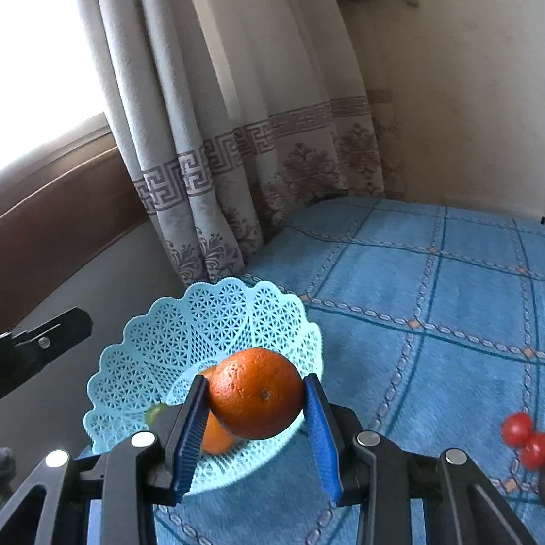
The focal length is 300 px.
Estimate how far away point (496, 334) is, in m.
0.219
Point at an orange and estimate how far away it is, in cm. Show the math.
Position in the image: (257, 388)
Endpoints: (218, 419), (293, 366)
Size in the image = √((293 − 218)² + (419 − 366)²) = 92 px
True size ≈ 3.6 cm
Distance from the camera = focal length × true size ÷ size in the image = 300 × 3.6 ÷ 92 = 11.7 cm
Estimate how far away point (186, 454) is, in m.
0.079
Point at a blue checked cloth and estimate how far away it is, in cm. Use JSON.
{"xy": [454, 320], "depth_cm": 24.8}
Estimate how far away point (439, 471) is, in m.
0.063
